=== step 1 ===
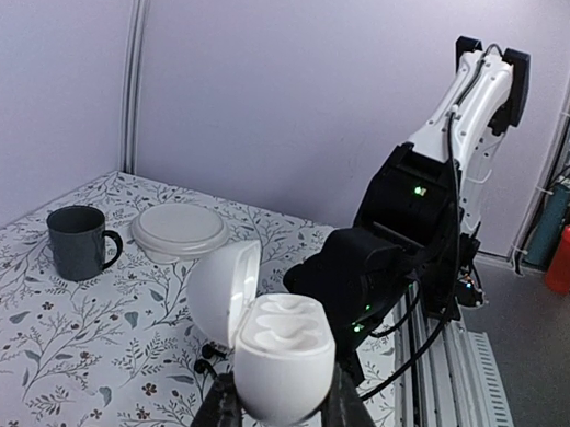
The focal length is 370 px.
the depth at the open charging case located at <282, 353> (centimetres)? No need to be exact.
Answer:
8 cm
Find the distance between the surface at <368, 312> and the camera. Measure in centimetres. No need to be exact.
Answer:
26 cm
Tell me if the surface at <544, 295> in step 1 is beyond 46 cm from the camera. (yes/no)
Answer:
Yes
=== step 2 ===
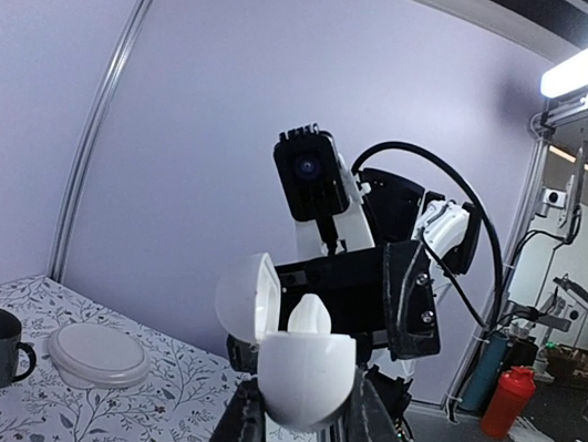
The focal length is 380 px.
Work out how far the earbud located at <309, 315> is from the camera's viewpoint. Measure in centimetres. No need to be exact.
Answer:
9 cm
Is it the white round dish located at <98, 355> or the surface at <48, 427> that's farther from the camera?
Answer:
The white round dish located at <98, 355>
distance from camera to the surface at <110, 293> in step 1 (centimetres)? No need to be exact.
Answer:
49 cm
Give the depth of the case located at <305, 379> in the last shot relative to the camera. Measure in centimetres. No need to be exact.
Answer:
7 cm
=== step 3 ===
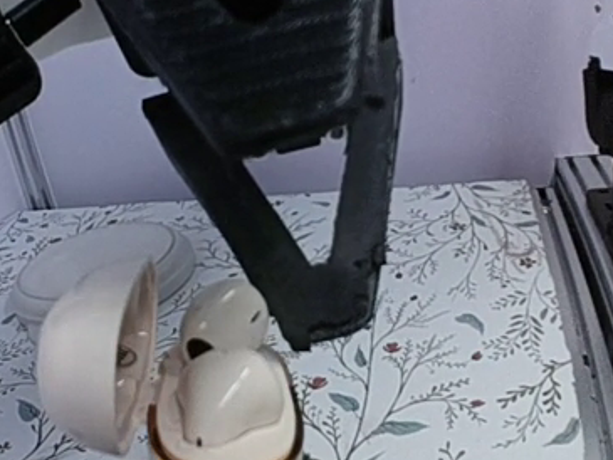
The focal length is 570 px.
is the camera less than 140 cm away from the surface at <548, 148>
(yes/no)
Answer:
Yes
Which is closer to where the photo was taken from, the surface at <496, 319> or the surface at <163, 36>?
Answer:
The surface at <163, 36>
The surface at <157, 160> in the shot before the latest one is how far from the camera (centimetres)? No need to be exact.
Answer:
81 cm
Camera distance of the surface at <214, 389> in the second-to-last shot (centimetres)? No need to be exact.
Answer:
63 cm
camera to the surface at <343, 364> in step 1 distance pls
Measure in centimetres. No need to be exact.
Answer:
33 cm
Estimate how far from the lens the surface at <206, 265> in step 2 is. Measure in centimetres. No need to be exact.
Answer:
82 cm
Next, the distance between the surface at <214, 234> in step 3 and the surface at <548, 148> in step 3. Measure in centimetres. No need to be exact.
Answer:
39 cm
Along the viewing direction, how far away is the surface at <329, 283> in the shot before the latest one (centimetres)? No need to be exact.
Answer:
22 cm
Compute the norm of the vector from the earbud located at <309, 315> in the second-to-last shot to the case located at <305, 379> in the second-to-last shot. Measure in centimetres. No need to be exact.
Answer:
2 cm
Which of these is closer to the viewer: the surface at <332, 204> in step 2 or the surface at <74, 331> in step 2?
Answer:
The surface at <332, 204> in step 2
